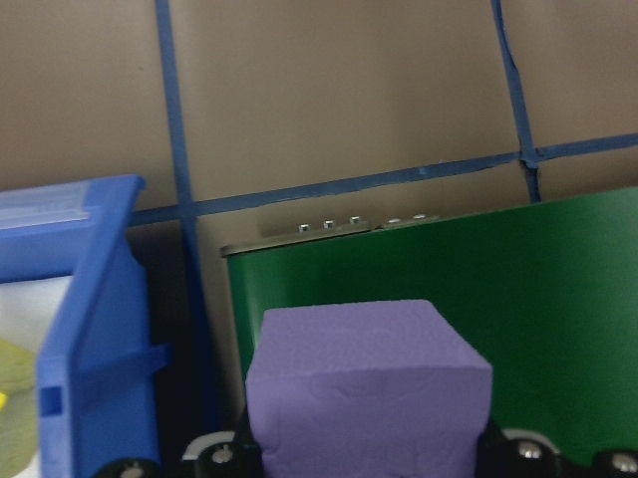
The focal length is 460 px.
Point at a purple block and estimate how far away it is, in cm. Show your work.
Pixel: (369, 388)
Opposite edges: (246, 389), (490, 389)
Size in pixels = 490 − 246 = 244 px
Physical size ≈ 6.1 cm
Distance = focal length × physical size / size in pixels = 460 × 6.1 / 244 = 11.5 cm
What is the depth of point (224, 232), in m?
0.29
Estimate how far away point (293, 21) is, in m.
0.30
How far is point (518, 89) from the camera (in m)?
0.31
